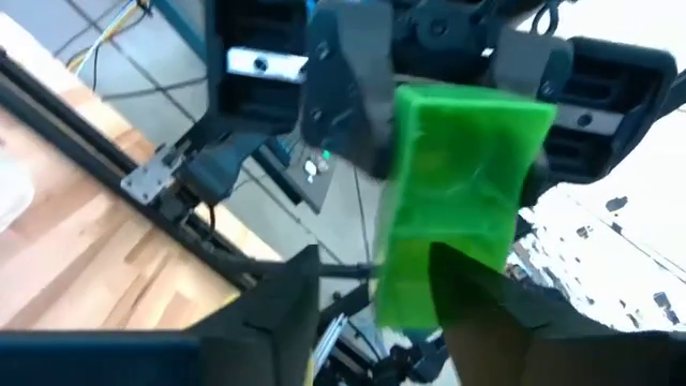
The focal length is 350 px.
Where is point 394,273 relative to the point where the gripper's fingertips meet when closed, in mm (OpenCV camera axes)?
(5, 5, -3)

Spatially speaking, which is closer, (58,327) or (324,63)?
(324,63)

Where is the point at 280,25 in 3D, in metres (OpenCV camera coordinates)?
(-0.029, -0.075, 0.152)

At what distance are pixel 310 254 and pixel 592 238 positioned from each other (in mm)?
4927

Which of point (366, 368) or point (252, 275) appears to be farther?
point (366, 368)

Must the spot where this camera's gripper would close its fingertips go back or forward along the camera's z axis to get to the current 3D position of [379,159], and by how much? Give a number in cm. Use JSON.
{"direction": "back", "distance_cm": 2.2}

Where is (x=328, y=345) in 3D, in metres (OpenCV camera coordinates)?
(-0.034, 0.289, 0.670)

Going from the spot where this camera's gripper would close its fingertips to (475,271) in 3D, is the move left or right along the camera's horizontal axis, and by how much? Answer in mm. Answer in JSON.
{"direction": "right", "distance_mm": 21}

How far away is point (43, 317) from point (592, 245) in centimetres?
494.4

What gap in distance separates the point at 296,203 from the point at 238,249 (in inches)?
15.46

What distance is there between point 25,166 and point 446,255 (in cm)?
58.3

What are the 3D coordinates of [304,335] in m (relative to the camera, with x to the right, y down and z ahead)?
(-0.010, 0.033, 0.082)

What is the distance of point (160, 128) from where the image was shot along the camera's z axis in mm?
2391

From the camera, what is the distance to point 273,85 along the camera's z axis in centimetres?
16.5

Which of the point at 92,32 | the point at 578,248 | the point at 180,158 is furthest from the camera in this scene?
the point at 578,248

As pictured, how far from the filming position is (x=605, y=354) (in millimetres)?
43

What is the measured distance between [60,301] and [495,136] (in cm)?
49.4

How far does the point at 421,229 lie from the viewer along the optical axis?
0.101 metres

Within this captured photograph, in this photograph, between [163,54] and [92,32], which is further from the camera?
[163,54]

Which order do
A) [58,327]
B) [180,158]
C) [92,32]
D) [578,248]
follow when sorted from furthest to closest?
[578,248]
[92,32]
[180,158]
[58,327]

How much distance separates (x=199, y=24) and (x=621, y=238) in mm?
4655

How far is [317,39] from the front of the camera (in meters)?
0.130

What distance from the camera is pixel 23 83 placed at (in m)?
0.517

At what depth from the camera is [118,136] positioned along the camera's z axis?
62.5 centimetres

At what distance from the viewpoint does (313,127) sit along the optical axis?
14.4 centimetres

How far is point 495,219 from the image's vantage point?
0.100 metres

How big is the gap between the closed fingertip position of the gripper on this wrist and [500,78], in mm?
78
